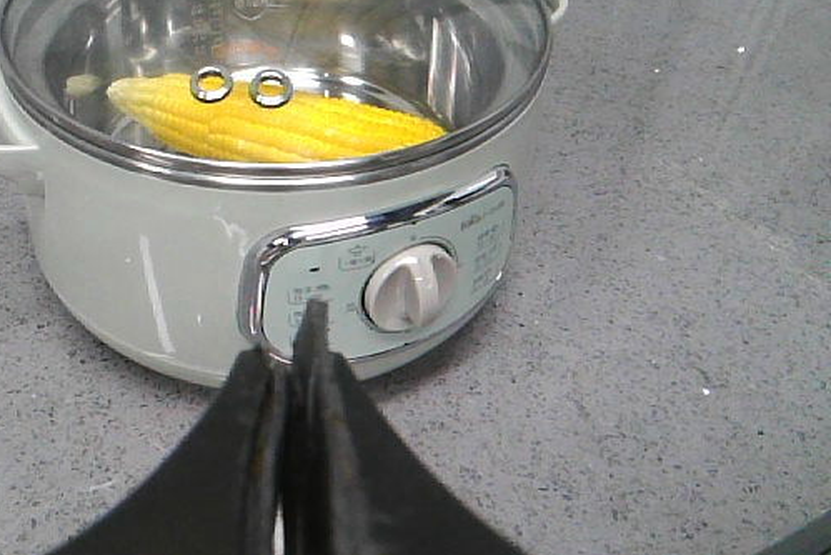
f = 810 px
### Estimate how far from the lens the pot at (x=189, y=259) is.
approx. 29.9 centimetres

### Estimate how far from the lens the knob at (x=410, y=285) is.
approx. 30.0 centimetres

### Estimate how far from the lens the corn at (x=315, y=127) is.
approx. 37.0 centimetres

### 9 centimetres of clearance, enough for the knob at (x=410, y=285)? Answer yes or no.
yes

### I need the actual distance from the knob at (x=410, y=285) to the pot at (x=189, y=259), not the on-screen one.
approx. 8.2 centimetres

